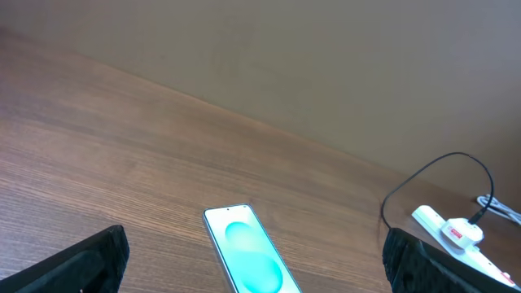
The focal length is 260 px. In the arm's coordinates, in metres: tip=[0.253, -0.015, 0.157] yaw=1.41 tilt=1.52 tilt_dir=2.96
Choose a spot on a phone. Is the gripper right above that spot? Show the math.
Phone: at (254, 265)
Where the gripper would land: below the picture
Gap right in the picture ≈ 0.062 m
Gap up in the picture ≈ 0.118 m
Picture right, in the arm's axes = (cos(yaw), sin(yaw)) = (cos(1.41), sin(1.41)) = (0.160, 0.987)
Picture up, in the arm's axes = (-sin(yaw), cos(yaw)) = (-0.987, 0.160)
Move = gap right · picture right + gap up · picture up = 0.062 · (0.160, 0.987) + 0.118 · (-0.987, 0.160) = (-0.107, 0.080) m
New position = tip + move = (0.253, -0.015) + (-0.107, 0.080) = (0.146, 0.065) m
Distance to move = √((-0.107)² + 0.080²) = 0.134 m
Lined up (within 0.02 m)? 0.134 ≥ 0.02, so no
